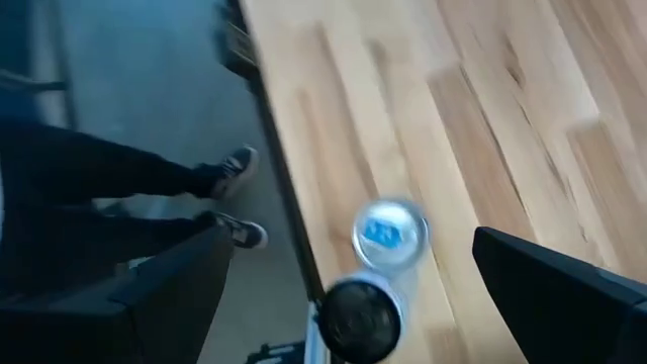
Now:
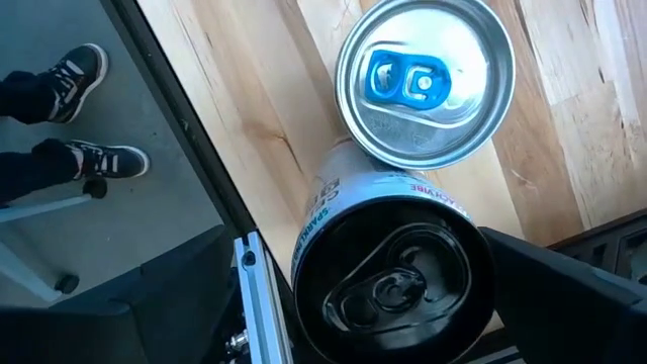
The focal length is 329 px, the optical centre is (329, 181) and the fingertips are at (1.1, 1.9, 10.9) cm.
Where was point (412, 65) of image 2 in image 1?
[384, 226]
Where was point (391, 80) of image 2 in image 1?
[375, 231]
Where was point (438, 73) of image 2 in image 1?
[394, 231]
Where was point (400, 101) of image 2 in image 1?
[378, 241]
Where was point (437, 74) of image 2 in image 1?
[393, 232]
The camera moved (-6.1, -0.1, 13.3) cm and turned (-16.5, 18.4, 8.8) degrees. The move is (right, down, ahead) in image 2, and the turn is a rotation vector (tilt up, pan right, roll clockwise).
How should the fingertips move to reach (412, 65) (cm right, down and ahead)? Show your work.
Match in image 1: (384, 226)
Lens distortion: small
Corrected for the turn = (384, 226) rotated by (16.5, -18.4, -8.8) degrees = (276, 129)
Shift in x = 276 − 412 = -136 px
Pixels from centre = 276 − 329 = -53 px
Depth = (focal length × move right − pixels from centre × move ahead) ÷ shift = (329 × (-6.1) − (-53) × 13.3) ÷ (-136) = (-2006.9 − (-704.9)) ÷ (-136) = -1302 ÷ (-136) = 9.6 cm
Right of the camera = (x − centre x) × depth ÷ focal length = (412 − 329) × 9.6 ÷ 329 = 2.4 cm
Down from the camera = (y − centre y) × depth ÷ focal length = (65 − 181) × 9.6 ÷ 329 = -3.4 cm
From the fingertips = (right, down, depth) − fingertips = (2.4, -3.4, 9.6) − (1.1, 1.9, 10.9) = (1.3, -5.3, -1.3) cm
Between the fingers? no
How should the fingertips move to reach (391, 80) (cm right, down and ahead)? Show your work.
Match in image 1: (375, 231)
Lens distortion: small
Corrected for the turn = (375, 231) rotated by (16.5, -18.4, -8.8) degrees = (268, 136)
Shift in x = 268 − 391 = -123 px
Pixels from centre = 268 − 329 = -61 px
Depth = (focal length × move right − pixels from centre × move ahead) ÷ shift = (329 × (-6.1) − (-61) × 13.3) ÷ (-123) = (-2006.9 − (-811.3)) ÷ (-123) = -1195.6 ÷ (-123) = 9.7 cm
Right of the camera = (x − centre x) × depth ÷ focal length = (391 − 329) × 9.7 ÷ 329 = 1.8 cm
Down from the camera = (y − centre y) × depth ÷ focal length = (80 − 181) × 9.7 ÷ 329 = -3.0 cm
From the fingertips = (right, down, depth) − fingertips = (1.8, -3.0, 9.7) − (1.1, 1.9, 10.9) = (0.7, -4.9, -1.2) cm
Between the fingers? no
